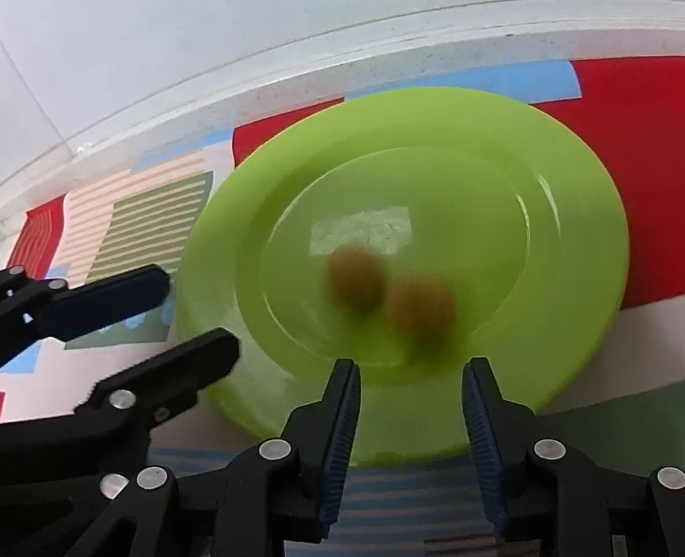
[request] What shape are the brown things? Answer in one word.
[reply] Round
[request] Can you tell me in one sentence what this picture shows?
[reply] Black gripper fingers reach toward a green plate holding two blurry brown round objects, set on a colourful patterned surface.
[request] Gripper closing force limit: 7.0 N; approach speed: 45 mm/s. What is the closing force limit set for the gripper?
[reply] The gripper's closing force limit is set to 7.0 N.
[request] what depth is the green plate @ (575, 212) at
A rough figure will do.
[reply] about 16 cm
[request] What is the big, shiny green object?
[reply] A plate
